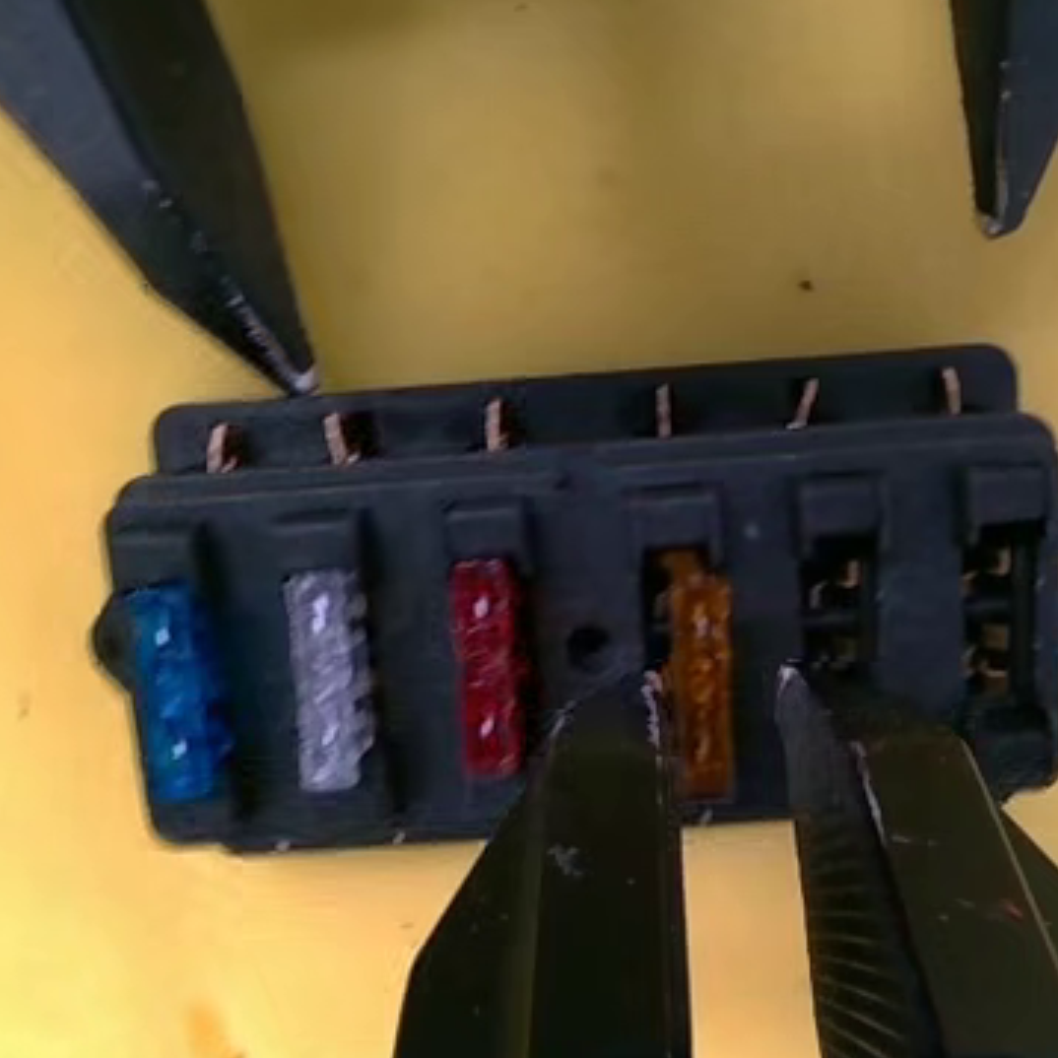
How long is the blue fuse located at (172, 693)? Use millimetres. Answer: 21 mm
The length of the grey fuse located at (329, 681) is what? Use millimetres. Answer: 21 mm
How much distance lies between the blue fuse located at (172, 693) and the grey fuse located at (329, 681), point to point? Use millimetres. Answer: 15 mm
Distance of the red fuse located at (489, 663) relative to the orange fuse located at (693, 663)? Use millimetres. Answer: 19 mm
